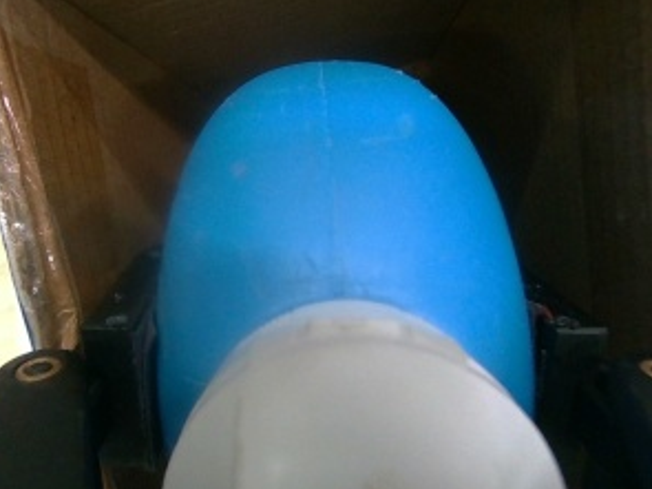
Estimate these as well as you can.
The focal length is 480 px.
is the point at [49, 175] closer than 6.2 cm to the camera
No.
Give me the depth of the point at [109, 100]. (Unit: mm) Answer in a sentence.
From the lens, the point at [109, 100] is about 104 mm away.
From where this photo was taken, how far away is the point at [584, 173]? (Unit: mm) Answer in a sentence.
Measured from the camera, the point at [584, 173] is 94 mm away.
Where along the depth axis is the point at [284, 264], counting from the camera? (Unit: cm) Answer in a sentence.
The point at [284, 264] sits 6.8 cm from the camera.
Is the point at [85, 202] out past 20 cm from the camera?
No.
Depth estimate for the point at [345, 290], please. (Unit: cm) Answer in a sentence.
The point at [345, 290] appears at a camera distance of 6.7 cm.
